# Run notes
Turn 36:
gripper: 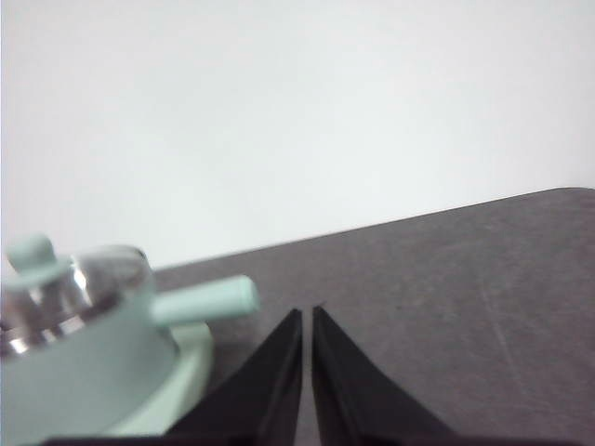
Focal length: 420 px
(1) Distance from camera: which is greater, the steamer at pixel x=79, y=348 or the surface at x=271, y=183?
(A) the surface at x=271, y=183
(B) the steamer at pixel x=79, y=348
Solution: A
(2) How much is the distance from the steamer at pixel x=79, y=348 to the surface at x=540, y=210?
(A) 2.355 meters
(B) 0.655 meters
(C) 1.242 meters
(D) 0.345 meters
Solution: B
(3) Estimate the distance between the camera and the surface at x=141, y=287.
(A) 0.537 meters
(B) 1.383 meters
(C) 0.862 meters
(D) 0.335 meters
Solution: D
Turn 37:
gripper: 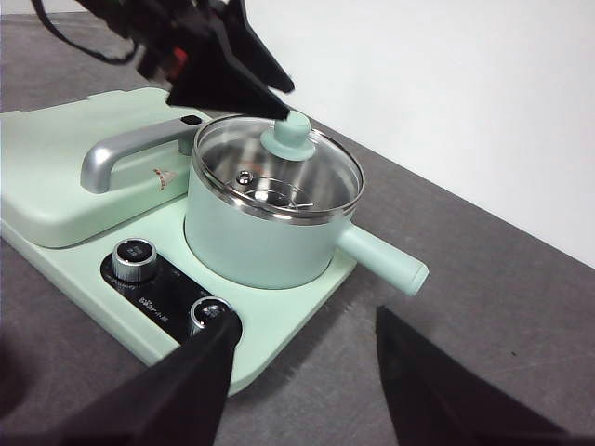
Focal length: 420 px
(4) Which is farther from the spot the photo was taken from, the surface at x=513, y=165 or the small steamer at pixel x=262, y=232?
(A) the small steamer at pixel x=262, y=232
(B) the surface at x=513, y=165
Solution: B
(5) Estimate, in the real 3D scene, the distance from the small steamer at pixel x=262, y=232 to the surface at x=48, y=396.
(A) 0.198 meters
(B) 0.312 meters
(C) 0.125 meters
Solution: A
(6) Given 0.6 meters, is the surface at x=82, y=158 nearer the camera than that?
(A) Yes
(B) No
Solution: A
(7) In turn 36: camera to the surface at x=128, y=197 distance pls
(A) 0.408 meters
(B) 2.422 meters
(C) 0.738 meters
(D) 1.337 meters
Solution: C
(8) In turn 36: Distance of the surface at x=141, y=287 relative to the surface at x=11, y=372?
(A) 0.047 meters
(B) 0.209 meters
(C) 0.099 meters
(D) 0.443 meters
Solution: C
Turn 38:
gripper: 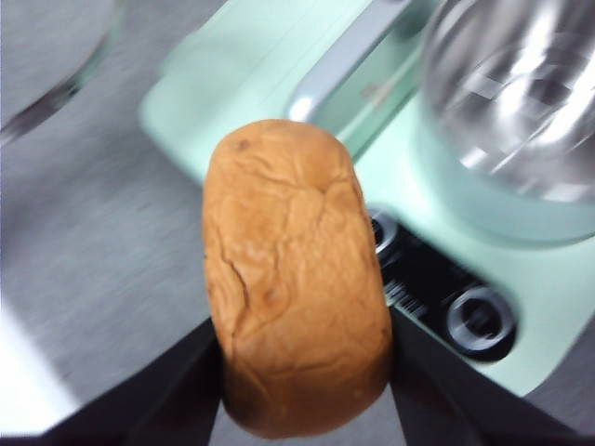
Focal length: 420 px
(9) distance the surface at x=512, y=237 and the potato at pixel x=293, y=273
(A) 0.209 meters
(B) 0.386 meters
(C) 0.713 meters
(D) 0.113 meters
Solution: A
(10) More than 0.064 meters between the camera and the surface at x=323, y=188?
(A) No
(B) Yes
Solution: B
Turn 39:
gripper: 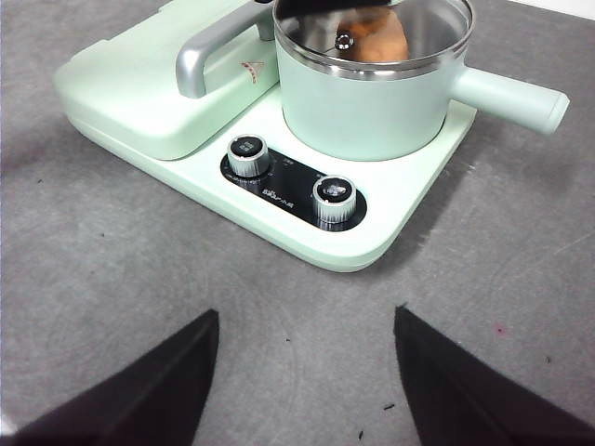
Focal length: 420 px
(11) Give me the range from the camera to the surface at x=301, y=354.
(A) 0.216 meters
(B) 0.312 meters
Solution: B
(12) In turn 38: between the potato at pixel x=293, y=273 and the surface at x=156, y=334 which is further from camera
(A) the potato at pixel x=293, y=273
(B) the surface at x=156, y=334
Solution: B
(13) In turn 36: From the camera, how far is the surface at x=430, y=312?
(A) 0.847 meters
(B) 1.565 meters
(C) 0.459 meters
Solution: C
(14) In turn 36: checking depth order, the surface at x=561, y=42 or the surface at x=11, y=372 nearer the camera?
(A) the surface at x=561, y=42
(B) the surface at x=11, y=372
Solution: B
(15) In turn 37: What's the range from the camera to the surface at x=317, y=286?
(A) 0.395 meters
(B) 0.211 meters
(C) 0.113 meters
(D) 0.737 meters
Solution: A
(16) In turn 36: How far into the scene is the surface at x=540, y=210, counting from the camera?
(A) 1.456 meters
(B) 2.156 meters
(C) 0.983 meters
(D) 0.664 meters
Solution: D
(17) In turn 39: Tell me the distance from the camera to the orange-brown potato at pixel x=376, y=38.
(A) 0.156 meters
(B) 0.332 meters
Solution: B
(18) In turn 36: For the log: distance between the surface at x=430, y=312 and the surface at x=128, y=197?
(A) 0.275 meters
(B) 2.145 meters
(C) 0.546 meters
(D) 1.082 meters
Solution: C
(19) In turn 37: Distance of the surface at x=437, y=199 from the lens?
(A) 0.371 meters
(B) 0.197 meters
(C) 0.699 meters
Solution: C
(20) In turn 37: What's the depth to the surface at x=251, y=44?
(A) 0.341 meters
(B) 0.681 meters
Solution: A
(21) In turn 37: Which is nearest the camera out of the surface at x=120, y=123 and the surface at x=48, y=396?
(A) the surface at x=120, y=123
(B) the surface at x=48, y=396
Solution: B
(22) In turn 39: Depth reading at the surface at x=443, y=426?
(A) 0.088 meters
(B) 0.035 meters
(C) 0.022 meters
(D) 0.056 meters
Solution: A
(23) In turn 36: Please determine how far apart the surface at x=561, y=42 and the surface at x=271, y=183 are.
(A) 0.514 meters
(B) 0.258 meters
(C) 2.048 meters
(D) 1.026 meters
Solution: A
